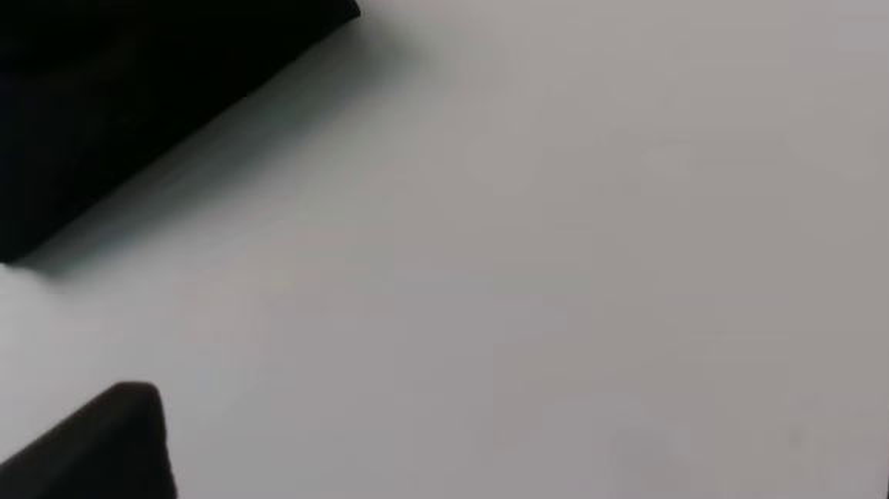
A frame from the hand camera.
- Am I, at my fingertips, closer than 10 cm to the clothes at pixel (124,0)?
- no
